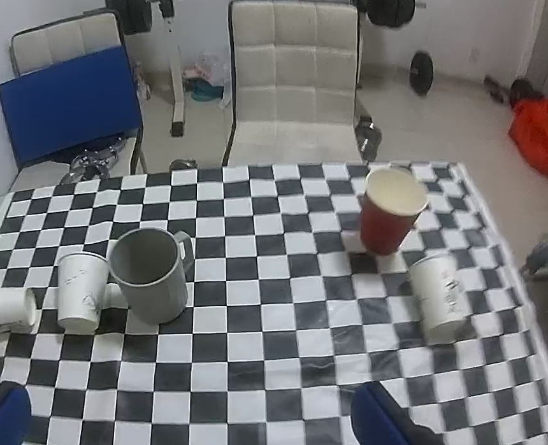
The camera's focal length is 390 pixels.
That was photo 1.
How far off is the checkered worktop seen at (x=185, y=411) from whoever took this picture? The checkered worktop seen at (x=185, y=411) has a depth from the camera of 44.0 centimeters.
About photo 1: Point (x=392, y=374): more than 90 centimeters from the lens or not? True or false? false
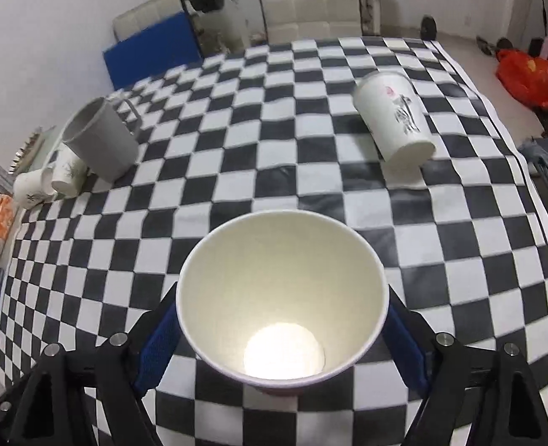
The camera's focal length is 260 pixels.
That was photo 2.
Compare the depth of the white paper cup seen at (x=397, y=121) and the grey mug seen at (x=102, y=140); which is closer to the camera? The white paper cup seen at (x=397, y=121) and the grey mug seen at (x=102, y=140) differ in depth, and the closer of them is the white paper cup.
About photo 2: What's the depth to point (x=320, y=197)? The range from the camera to point (x=320, y=197) is 25.5 centimeters.
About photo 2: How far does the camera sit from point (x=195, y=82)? The camera is separated from point (x=195, y=82) by 41.5 centimeters.
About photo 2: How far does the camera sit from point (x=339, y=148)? The camera is separated from point (x=339, y=148) by 27.8 centimeters.
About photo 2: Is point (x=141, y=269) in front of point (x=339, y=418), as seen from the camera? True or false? false
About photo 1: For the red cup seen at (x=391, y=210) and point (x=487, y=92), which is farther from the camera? Seen from the camera, of the red cup seen at (x=391, y=210) and point (x=487, y=92) the further one is point (x=487, y=92).
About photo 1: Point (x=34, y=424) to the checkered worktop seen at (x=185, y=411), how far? Between point (x=34, y=424) and the checkered worktop seen at (x=185, y=411), the distance is 21.4 centimeters.
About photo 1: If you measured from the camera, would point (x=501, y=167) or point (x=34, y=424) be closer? Comparing point (x=501, y=167) and point (x=34, y=424), the smaller distance from the camera belongs to point (x=34, y=424).
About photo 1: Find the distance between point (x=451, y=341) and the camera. The picture puts point (x=451, y=341) at a depth of 52.7 centimeters.
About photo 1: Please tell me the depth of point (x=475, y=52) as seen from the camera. The estimated depth of point (x=475, y=52) from the camera is 245.2 centimeters.
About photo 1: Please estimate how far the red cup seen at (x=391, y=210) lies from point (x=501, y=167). As the crow flies, the red cup seen at (x=391, y=210) to point (x=501, y=167) is 198.5 centimeters.
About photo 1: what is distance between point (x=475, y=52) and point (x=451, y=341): The Euclidean distance from point (x=475, y=52) to point (x=451, y=341) measures 272.5 centimeters.
